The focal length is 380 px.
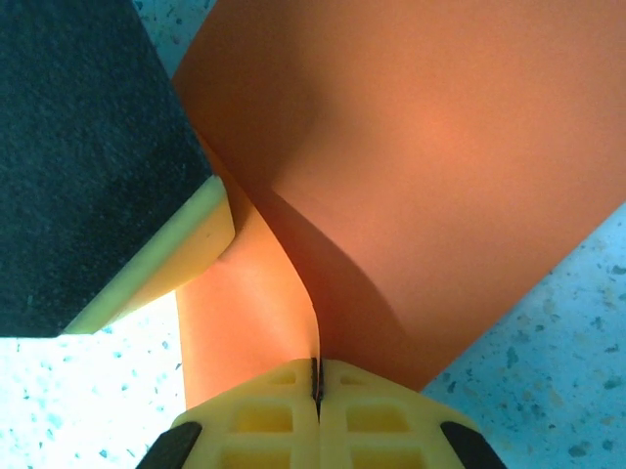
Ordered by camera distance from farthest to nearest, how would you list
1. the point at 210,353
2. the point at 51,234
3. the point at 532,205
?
1. the point at 210,353
2. the point at 532,205
3. the point at 51,234

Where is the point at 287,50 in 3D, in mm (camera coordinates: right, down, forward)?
(-7, -45, 92)

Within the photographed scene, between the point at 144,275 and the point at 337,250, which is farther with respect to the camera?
the point at 337,250

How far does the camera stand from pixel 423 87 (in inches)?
3.29

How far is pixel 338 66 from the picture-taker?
8.8 centimetres

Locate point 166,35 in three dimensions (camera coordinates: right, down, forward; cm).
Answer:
(-3.9, -5.4, 10.0)

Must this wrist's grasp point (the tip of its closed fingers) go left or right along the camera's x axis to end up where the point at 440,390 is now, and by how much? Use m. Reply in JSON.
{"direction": "right", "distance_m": 0.028}

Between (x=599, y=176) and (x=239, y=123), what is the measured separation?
0.080 meters

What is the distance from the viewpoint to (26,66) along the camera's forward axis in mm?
40

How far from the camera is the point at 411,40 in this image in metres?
0.084

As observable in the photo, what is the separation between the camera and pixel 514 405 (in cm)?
8.4

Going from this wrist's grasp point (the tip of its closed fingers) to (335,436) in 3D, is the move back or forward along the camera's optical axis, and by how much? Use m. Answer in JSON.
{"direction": "back", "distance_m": 0.034}

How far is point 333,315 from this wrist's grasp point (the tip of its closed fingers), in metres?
0.016

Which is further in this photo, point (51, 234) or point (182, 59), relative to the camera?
point (182, 59)

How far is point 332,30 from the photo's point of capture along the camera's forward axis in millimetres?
88

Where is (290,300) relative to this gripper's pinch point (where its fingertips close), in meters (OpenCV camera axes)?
(-0.007, -0.019, 0.002)

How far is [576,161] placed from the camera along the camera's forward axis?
7.7cm

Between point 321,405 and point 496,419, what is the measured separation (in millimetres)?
45

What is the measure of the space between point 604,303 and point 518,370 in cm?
2.2

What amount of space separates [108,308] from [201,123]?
56mm

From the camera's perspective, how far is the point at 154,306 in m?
0.108

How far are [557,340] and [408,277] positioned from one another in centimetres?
3.4

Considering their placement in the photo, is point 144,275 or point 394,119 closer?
point 144,275

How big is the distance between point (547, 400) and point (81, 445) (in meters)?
0.133

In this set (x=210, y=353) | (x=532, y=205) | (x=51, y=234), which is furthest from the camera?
(x=210, y=353)

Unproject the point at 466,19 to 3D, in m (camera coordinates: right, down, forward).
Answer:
(0.032, -0.047, 0.081)

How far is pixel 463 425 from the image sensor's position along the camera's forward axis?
6.1 centimetres
